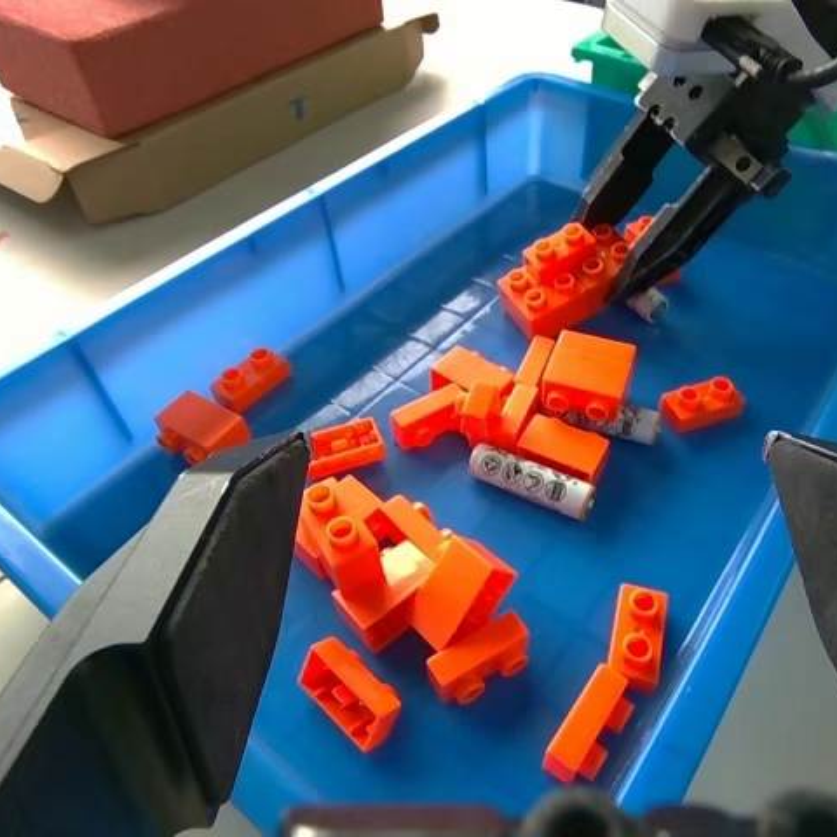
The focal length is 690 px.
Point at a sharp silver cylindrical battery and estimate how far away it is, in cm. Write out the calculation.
Pixel: (522, 478)
Opposite edges: (471, 457), (591, 504)
Apparent size = sqrt((591 - 471)^2 + (504 - 457)^2) = 129 px
True size ≈ 4.4 cm
Depth = focal length * true size / apparent size = 690 * 4.4 / 129 = 23.5 cm
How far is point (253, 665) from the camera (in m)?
0.077
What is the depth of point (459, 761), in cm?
18.3
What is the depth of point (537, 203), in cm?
37.5
